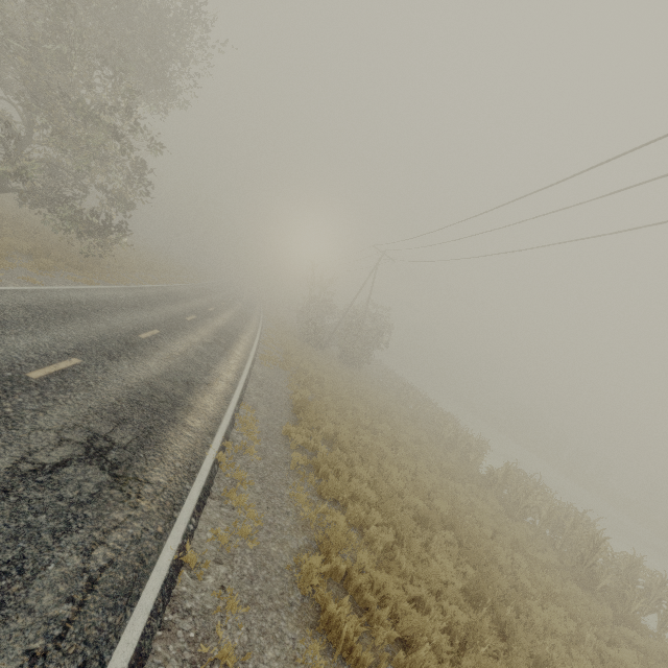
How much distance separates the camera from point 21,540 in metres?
3.62

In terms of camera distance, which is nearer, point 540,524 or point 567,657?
point 567,657

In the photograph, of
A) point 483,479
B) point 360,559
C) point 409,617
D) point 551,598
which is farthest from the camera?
point 483,479

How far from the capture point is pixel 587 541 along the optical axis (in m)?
11.5

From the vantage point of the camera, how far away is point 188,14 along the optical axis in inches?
622

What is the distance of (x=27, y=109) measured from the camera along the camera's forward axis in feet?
41.4

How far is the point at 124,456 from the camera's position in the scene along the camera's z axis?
561 cm

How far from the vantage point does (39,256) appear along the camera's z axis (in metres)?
14.0

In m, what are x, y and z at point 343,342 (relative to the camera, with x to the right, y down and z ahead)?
(0.94, 0.84, 31.62)

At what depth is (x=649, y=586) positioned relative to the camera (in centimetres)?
1236

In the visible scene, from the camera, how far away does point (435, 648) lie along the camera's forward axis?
5.41m

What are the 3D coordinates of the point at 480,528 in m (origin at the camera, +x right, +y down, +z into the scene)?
(4.62, 6.14, 10.53)

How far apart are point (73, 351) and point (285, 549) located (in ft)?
21.8

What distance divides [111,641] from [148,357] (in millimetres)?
7743

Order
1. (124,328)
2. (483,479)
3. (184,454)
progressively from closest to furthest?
(184,454)
(124,328)
(483,479)

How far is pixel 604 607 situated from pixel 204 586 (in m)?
11.5

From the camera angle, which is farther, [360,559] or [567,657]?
[567,657]

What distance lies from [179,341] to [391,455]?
30.8ft

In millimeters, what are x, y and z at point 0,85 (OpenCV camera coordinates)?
(-14321, -10691, 14344)

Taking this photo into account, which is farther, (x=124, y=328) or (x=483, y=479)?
(x=483, y=479)

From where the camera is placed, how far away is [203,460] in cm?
671

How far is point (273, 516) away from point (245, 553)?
122 centimetres
